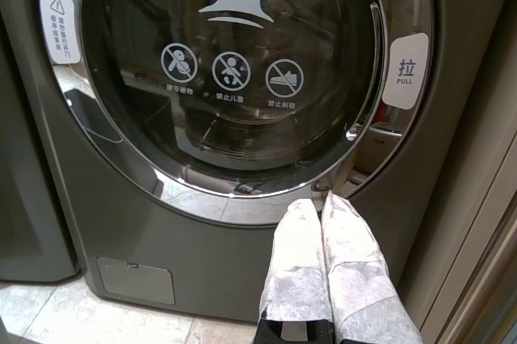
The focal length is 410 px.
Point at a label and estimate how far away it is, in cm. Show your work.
Pixel: (409, 47)
Endpoints: (400, 107), (412, 34)
Span in the image = √((412 − 400)² + (107 − 34)²) = 74 px
True span ≈ 9.6 cm
Depth = focal length × true span / span in the image = 410 × 9.6 / 74 = 53.2 cm
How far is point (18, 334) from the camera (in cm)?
84.5
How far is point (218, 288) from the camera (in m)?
0.849
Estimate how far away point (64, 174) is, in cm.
72.9
